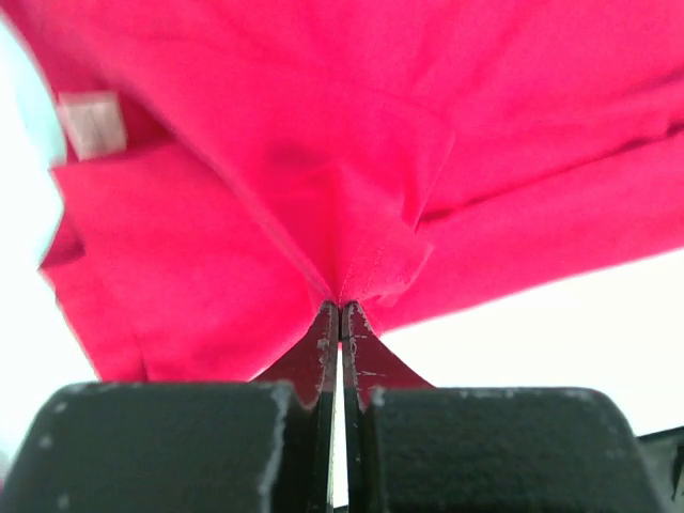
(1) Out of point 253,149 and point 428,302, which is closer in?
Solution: Point 253,149
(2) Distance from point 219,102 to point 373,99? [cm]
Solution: 9.0 cm
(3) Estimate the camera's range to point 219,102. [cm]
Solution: 22.8 cm
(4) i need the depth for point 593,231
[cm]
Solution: 30.7 cm
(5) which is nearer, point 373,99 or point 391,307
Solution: Point 373,99
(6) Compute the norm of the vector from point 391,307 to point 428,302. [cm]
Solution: 2.7 cm
